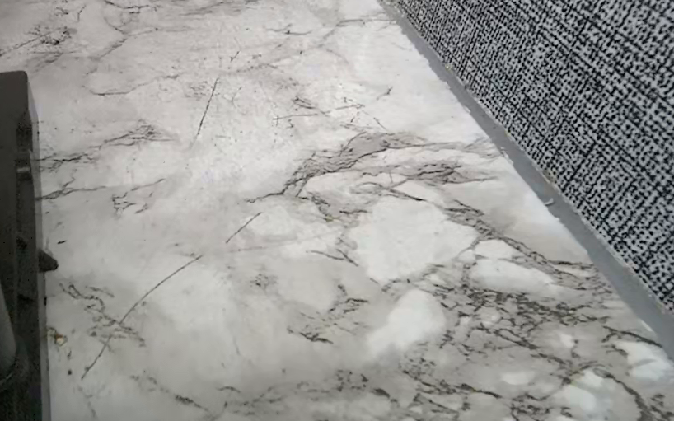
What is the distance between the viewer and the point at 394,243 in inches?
10.14

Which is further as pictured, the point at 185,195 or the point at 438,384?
the point at 185,195

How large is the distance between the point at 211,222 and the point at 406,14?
311 mm

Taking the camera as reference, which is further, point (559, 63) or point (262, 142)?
point (559, 63)

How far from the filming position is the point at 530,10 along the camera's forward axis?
15.21 inches

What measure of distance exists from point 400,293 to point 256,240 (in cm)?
6.2

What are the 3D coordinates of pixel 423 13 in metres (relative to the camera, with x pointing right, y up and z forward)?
(0.064, 0.152, 0.483)

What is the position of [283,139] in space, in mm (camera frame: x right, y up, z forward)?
(-30, 35, 292)

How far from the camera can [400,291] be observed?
24.1 cm

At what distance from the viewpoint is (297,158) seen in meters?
0.284

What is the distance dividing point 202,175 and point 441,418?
0.139 m

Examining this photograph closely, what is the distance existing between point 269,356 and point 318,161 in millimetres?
109

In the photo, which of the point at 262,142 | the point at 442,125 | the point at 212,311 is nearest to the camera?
the point at 212,311

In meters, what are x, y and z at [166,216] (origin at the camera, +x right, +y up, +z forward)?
(-0.078, -0.002, 0.239)

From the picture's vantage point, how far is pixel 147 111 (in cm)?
28.6

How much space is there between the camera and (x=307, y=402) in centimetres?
19.8

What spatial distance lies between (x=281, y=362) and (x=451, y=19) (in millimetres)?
327

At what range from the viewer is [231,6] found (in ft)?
1.242

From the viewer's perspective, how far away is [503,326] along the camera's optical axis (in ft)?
0.787

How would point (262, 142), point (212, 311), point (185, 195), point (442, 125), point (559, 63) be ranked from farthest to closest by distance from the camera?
point (559, 63) > point (442, 125) > point (262, 142) > point (185, 195) > point (212, 311)

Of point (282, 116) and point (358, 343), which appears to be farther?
point (282, 116)

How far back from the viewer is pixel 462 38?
0.444 m

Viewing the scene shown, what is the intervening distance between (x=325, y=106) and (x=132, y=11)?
0.501 ft
